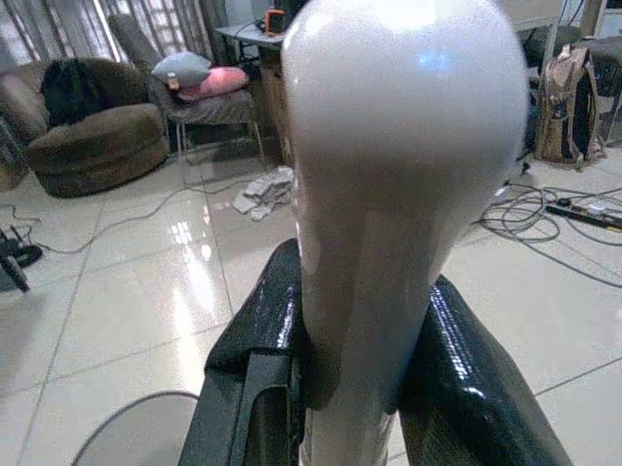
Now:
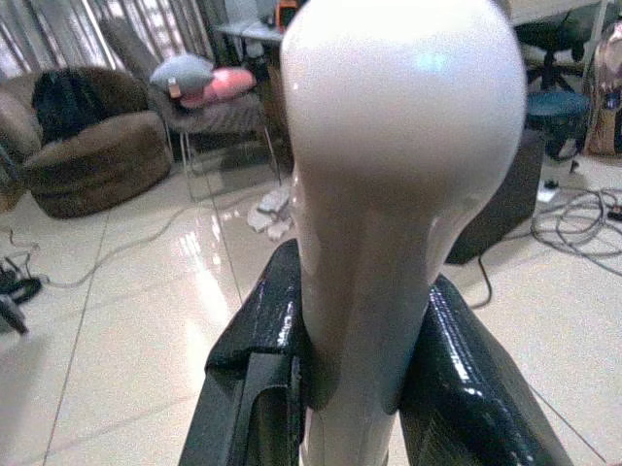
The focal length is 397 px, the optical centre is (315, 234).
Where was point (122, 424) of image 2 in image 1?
[112, 363]
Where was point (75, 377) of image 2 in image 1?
[71, 326]
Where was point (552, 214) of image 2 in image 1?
[501, 206]
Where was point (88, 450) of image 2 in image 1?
[82, 382]
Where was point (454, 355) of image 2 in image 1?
on the gripper
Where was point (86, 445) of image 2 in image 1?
[79, 377]
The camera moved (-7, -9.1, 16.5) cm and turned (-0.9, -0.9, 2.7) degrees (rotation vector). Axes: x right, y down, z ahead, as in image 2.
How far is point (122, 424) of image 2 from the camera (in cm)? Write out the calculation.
Match in image 1: (112, 363)
Lens distortion: small
Without the rotation = (112, 363) rotated by (0.9, 0.9, -2.7) degrees = (127, 364)
Disparity in y = 364 - 424 = -60 px
Pixels from centre = 364 - 234 = 130 px
Depth = (focal length × move down - pixels from centre × move ahead) / disparity = (397 × (-9.1) - 130 × 16.5) / (-60) = (-3612.7 - 2145) / (-60) = -5757.7 / (-60) = 96.0 cm
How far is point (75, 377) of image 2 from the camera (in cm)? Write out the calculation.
Match in image 1: (71, 326)
Lens distortion: small
Without the rotation = (71, 326) rotated by (0.9, 0.9, -2.7) degrees = (85, 330)
Disparity in y = 330 - 377 = -47 px
Pixels from centre = 330 - 234 = 96 px
Depth = (focal length × move down - pixels from centre × move ahead) / disparity = (397 × (-9.1) - 96 × 16.5) / (-47) = (-3612.7 - 1584) / (-47) = -5196.7 / (-47) = 110.6 cm
